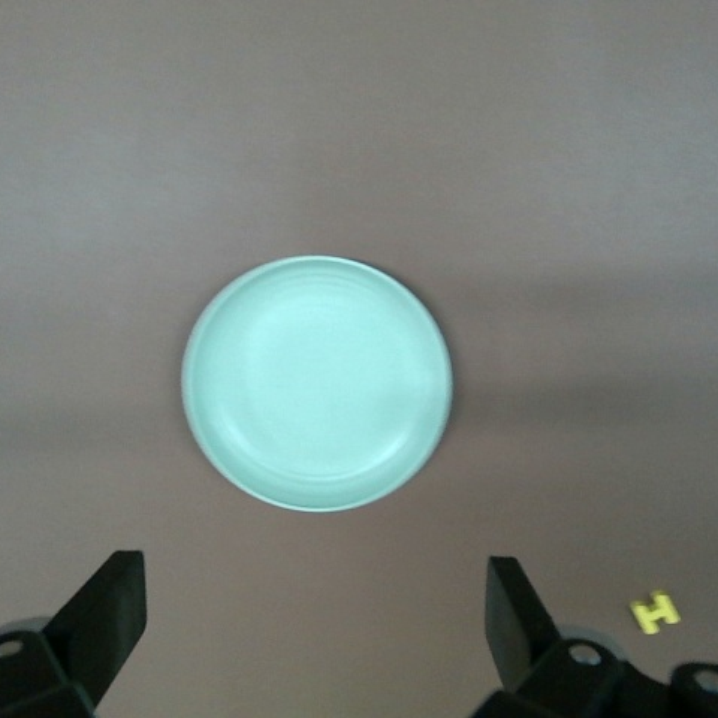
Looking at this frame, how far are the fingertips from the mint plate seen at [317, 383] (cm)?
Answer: 30.0 centimeters.
